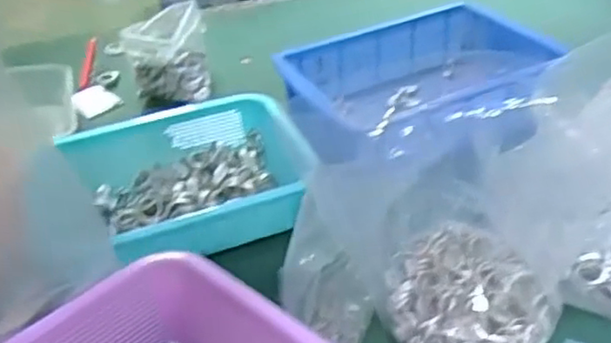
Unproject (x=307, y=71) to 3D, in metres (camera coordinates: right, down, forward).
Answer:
(0.003, -0.120, 0.759)

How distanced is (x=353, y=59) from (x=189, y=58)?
21.5cm

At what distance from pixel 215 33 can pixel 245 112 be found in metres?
0.40

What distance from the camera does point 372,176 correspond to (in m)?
0.56

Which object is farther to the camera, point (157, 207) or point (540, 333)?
point (157, 207)

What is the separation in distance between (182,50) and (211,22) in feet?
0.84

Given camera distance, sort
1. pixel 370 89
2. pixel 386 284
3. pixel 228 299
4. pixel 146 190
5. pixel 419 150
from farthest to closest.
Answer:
1. pixel 370 89
2. pixel 146 190
3. pixel 419 150
4. pixel 386 284
5. pixel 228 299

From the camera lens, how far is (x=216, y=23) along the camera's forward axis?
1.06 m

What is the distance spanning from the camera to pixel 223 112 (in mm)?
706

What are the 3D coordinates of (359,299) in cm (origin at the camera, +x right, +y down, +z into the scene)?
(4.4, 10.6, 51.8)

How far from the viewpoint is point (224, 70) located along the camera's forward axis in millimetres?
1060

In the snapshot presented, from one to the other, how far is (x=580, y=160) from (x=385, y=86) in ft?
0.93

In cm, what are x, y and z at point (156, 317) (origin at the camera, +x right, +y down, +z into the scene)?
(-11.5, 11.2, 48.5)

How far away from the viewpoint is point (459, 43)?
0.85m

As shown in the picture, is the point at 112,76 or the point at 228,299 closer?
the point at 228,299

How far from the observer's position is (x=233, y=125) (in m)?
0.70

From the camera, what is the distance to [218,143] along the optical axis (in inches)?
26.92

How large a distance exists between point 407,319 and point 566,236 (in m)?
0.17

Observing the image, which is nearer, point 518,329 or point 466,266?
point 518,329

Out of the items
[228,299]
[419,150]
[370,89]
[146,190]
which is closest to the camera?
[228,299]

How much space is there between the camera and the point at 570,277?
518 mm

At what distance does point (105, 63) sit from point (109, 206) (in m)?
0.34

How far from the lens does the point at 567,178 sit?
60.4 centimetres
